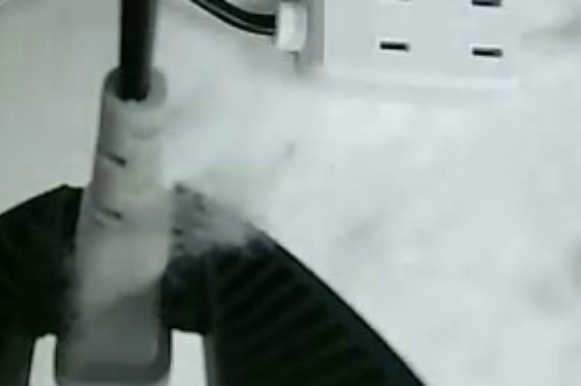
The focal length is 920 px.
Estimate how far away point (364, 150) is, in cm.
22.4
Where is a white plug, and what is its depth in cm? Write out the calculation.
Pixel: (411, 27)
Edge pixels: (280, 28), (516, 28)
Size in the image = 516 − 280 = 236 px
Physical size ≈ 5.4 cm
Distance from the camera = focal length × physical size ÷ size in the image = 920 × 5.4 ÷ 236 = 21.1 cm
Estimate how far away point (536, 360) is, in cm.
21.8
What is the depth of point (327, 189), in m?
0.221
